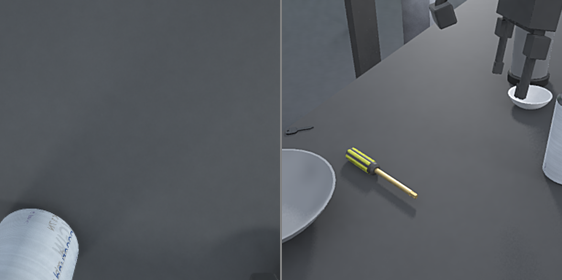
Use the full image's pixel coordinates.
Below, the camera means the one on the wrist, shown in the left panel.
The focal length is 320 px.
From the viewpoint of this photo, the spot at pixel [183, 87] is 0.205 m away.
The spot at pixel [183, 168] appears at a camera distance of 0.225 m.
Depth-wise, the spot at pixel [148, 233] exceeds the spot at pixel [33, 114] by 0.034 m.
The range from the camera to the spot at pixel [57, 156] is 0.221 m.
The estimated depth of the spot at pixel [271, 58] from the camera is 0.199 m.
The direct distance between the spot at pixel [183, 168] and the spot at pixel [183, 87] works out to 0.057 m.
